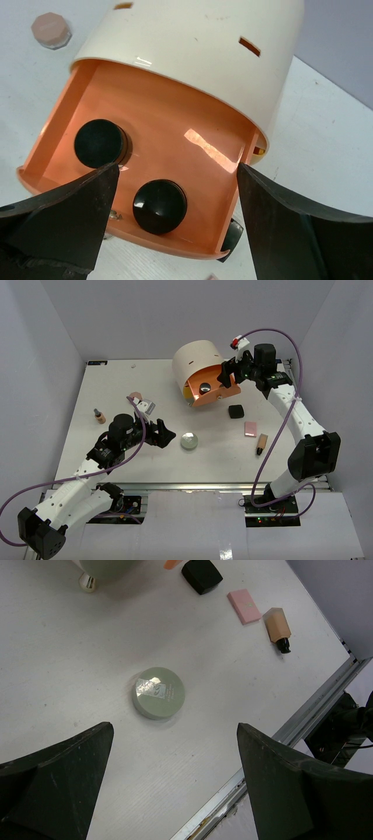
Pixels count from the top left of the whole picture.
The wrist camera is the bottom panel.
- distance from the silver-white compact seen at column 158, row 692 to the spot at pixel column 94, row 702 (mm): 91
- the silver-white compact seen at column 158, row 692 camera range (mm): 333
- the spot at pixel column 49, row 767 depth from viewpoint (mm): 81
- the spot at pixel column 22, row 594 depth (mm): 323
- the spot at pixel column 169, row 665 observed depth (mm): 384
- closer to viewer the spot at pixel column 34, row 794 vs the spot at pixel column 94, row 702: spot at pixel column 34, row 794
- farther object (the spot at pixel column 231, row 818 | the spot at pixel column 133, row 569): spot at pixel column 133, row 569
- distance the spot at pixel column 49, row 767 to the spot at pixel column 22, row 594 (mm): 349
